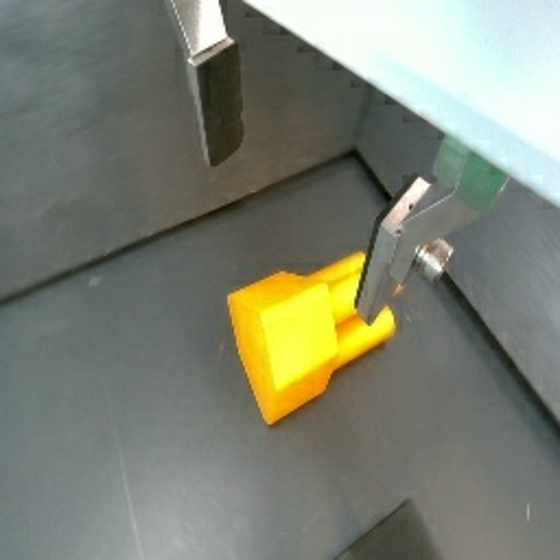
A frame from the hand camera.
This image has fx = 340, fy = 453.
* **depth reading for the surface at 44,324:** 24.0 cm
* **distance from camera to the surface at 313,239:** 28.5 cm
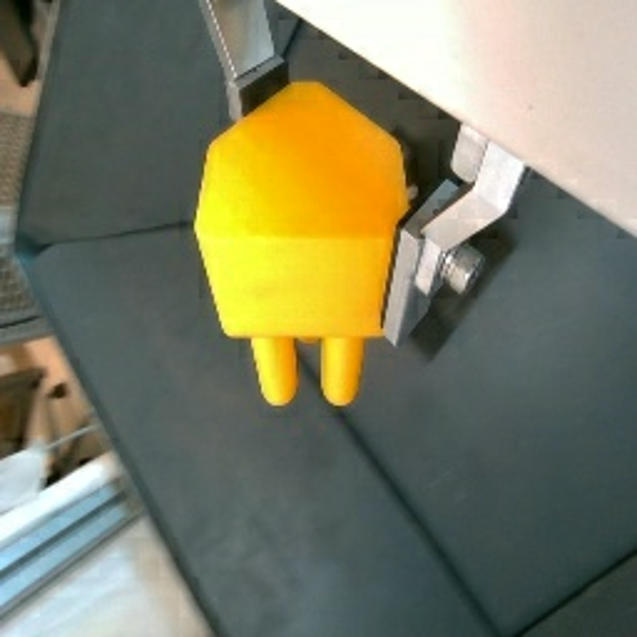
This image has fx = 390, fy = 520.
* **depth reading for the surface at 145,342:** 46.6 cm
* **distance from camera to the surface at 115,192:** 47.9 cm
